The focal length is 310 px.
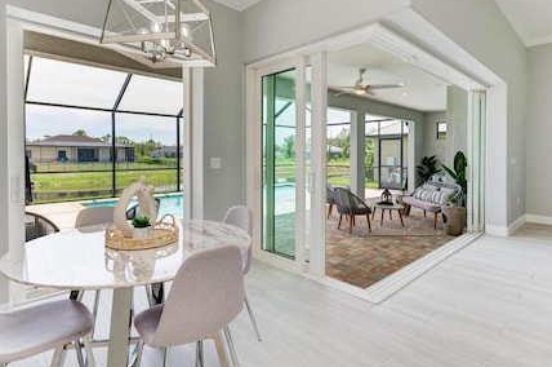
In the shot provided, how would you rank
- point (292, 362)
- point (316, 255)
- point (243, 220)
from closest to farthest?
point (292, 362)
point (243, 220)
point (316, 255)

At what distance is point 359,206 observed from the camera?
17.1ft

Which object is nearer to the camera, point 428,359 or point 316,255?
point 428,359

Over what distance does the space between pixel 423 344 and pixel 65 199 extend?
6676 mm

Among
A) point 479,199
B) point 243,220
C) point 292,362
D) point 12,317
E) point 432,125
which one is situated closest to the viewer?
point 12,317

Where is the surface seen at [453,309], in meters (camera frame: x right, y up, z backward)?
(1.39, -0.96, -2.59)

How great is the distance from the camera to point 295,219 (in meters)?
3.31

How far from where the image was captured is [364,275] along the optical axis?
3344mm

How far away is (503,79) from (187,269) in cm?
513

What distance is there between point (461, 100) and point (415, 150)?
4.47 m

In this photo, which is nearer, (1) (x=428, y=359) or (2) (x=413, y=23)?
(1) (x=428, y=359)

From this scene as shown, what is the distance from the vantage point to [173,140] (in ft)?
23.8

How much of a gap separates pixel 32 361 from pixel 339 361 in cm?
180

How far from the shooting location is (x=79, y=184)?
6.27 metres

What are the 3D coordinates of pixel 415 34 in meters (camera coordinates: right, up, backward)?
(1.26, 1.36, -2.71)

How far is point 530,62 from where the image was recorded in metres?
5.38

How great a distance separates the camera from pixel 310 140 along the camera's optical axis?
3.14m

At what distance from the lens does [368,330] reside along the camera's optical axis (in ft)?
7.51

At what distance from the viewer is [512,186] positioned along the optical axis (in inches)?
197

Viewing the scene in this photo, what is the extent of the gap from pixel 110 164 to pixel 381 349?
6272 mm

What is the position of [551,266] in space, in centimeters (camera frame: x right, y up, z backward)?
(295, -86, -352)

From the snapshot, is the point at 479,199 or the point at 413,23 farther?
the point at 479,199

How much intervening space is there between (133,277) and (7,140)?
5.84 ft
